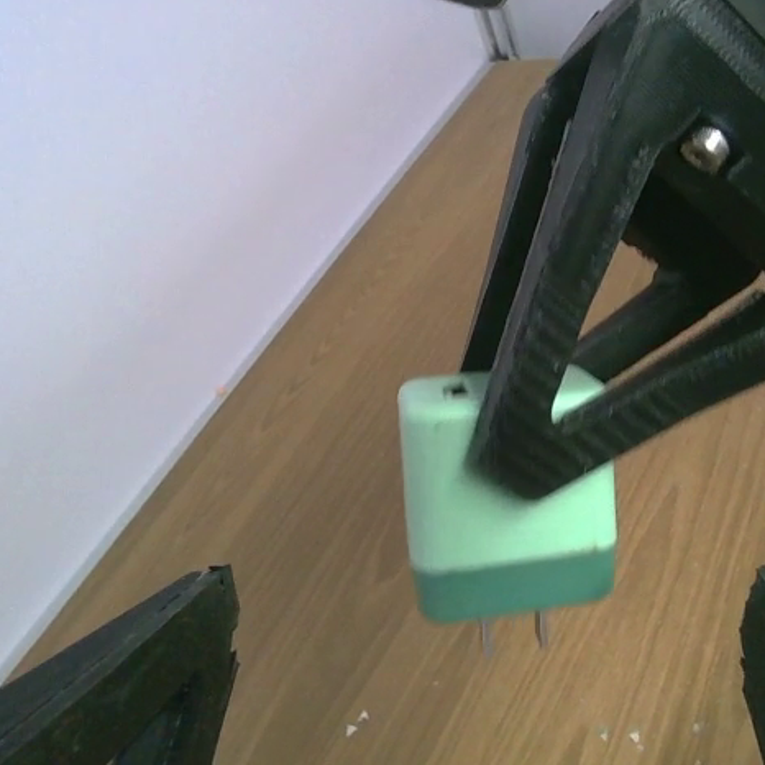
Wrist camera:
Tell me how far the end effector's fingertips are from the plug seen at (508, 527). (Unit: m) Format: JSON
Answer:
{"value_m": 0.027}
